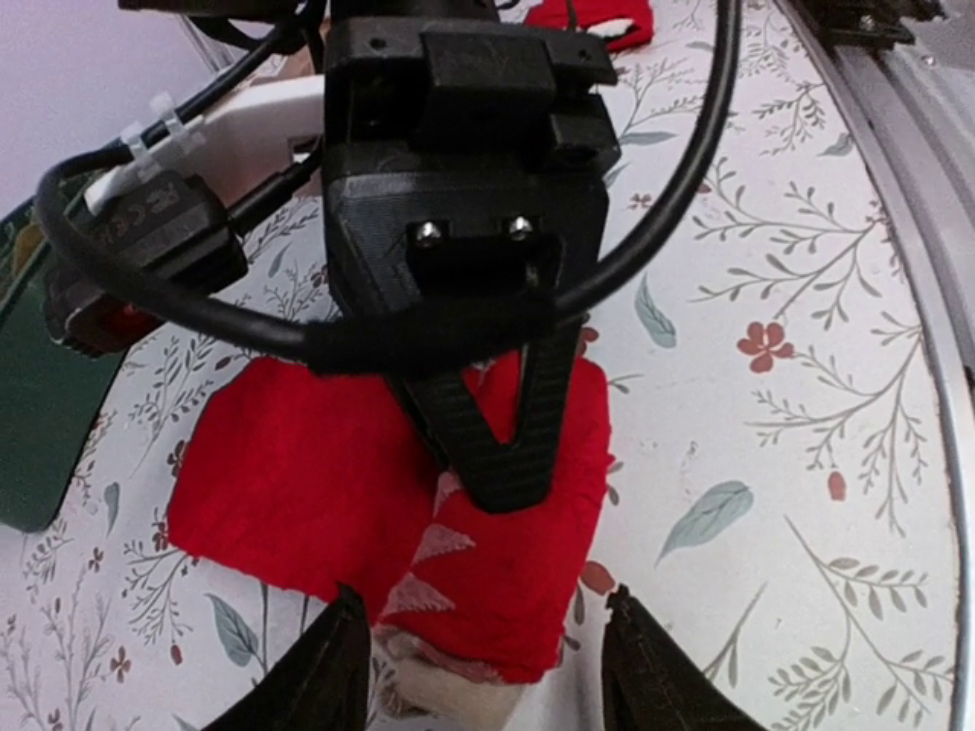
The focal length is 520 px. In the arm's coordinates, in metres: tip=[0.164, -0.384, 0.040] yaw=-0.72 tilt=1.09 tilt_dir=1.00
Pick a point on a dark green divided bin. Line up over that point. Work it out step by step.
Dark green divided bin: at (52, 389)
Going straight down, the gripper lands at: (490, 623)
Gap right in the image: about -0.230 m
Gap up in the image: about 0.094 m
Image right, in the arm's axes = (cos(yaw), sin(yaw)) = (cos(-0.72), sin(-0.72)) = (0.752, -0.659)
Image up, in the arm's axes = (-sin(yaw), cos(yaw)) = (0.659, 0.752)
Move = gap right * image right + gap up * image up = -0.230 * (0.752, -0.659) + 0.094 * (0.659, 0.752) = (-0.111, 0.222) m
Target = tip + move = (0.164, -0.384) + (-0.111, 0.222) = (0.053, -0.162) m
Distance to move = sqrt((-0.111)^2 + 0.222^2) = 0.248 m
Already lined up (within 0.02 m)? 0.248 >= 0.02, so no
